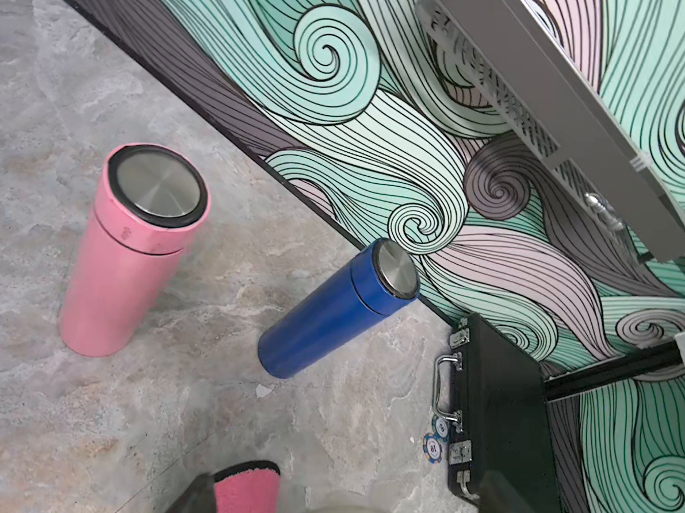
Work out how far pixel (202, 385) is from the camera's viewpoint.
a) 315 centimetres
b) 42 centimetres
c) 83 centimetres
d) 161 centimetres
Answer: b
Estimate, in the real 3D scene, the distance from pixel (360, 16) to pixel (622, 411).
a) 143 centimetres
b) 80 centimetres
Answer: b
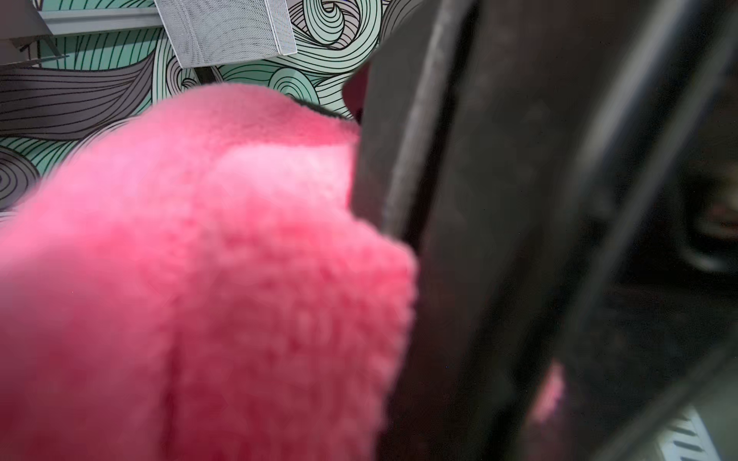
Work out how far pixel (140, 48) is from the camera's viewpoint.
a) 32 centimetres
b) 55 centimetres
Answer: b
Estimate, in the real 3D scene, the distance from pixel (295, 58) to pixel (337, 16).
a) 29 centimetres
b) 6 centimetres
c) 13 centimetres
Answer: c
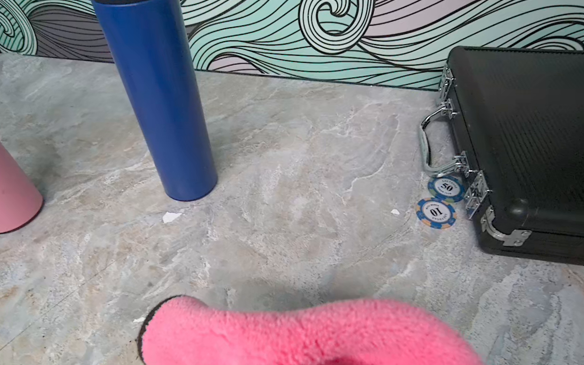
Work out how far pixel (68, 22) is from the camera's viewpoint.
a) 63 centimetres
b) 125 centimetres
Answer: a
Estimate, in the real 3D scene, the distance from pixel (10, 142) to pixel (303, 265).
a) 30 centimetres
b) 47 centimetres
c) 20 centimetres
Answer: b
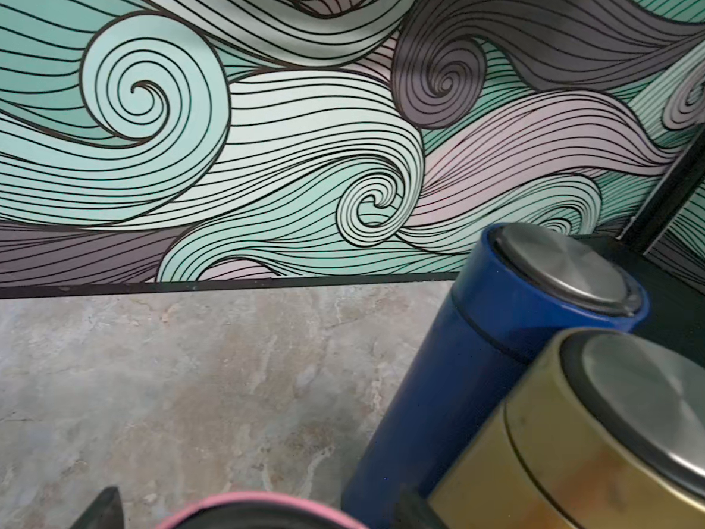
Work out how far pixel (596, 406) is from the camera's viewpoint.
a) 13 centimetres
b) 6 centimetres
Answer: a
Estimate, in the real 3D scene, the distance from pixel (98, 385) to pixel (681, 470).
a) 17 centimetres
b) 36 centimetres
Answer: b
